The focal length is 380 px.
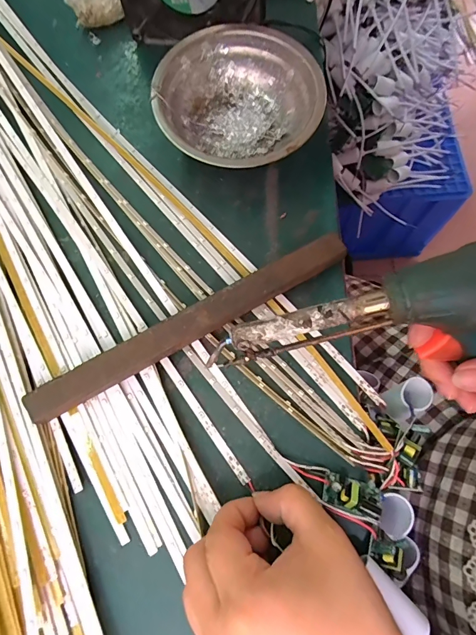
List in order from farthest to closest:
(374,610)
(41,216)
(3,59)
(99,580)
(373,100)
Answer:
1. (373,100)
2. (3,59)
3. (41,216)
4. (99,580)
5. (374,610)

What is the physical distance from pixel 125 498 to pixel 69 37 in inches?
16.16

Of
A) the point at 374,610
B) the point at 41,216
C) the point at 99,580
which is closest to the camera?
the point at 374,610

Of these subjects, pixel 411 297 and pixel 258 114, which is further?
pixel 258 114

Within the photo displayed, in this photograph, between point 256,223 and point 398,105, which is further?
point 398,105

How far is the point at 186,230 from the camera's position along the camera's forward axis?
296 mm

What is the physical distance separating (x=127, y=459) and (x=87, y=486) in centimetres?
2.9

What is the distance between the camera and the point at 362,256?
1063 mm

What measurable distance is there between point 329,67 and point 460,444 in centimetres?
64.5

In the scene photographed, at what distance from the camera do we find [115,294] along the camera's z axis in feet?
0.917

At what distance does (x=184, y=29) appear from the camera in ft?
1.126

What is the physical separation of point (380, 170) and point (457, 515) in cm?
68.1

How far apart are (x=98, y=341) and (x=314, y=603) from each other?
0.200 meters

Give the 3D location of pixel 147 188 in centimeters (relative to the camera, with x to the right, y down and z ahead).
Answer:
(-7.3, -10.4, 30.7)

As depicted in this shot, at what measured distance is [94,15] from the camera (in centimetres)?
34.6

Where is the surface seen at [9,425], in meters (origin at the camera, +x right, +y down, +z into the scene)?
(-0.149, 0.070, 0.247)

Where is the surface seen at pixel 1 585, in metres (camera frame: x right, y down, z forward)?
(-0.137, 0.155, 0.219)

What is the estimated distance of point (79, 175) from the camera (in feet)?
0.985

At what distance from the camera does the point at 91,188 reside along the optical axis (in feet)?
0.976

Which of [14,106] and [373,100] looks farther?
[373,100]

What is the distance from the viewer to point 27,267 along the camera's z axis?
285 millimetres

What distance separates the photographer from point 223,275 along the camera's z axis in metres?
0.285

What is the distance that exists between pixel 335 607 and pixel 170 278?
0.218m
